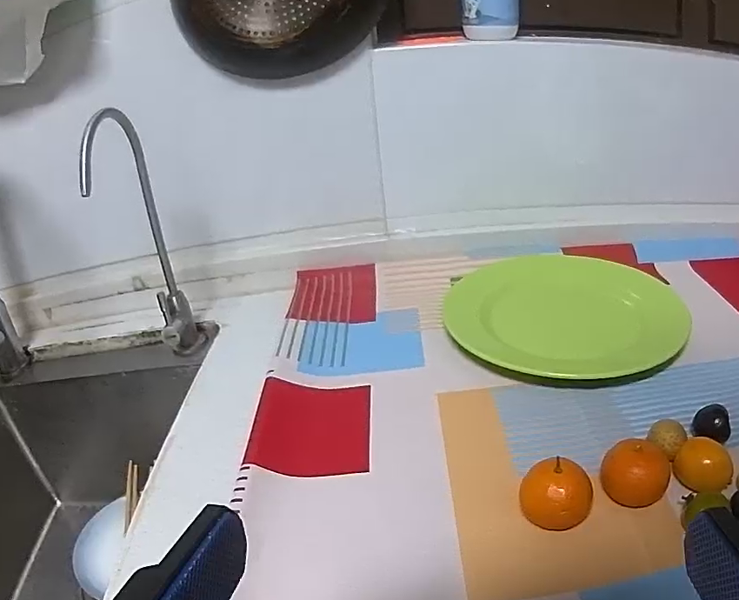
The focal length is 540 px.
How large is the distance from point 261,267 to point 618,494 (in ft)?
1.467

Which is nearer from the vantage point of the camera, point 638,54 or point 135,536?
point 135,536

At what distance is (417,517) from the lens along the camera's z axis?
11.24 inches

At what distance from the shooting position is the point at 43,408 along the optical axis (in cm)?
55.3

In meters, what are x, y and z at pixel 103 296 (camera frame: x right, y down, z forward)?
(-0.336, -0.013, 0.614)

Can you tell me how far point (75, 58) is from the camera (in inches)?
19.56

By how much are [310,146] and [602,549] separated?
461 mm

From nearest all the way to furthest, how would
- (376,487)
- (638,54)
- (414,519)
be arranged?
1. (414,519)
2. (376,487)
3. (638,54)

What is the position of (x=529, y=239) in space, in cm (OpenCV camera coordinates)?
(17.3, -6.8, 56.3)

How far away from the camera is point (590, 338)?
41.6 centimetres

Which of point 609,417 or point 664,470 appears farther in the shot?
point 609,417

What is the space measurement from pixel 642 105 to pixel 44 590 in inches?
34.80

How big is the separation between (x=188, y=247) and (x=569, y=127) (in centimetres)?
44.5

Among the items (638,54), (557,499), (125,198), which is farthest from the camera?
(125,198)

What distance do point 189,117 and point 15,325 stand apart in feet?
1.271

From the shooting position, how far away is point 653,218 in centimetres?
54.6

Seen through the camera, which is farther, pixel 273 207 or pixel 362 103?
pixel 273 207

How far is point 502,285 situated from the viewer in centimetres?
50.3

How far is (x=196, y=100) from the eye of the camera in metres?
0.523

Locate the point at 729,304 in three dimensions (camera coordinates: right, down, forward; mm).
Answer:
(352, -3, 442)

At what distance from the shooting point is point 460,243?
0.570 metres

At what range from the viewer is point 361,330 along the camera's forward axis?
489 mm

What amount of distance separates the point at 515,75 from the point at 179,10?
13.68 inches
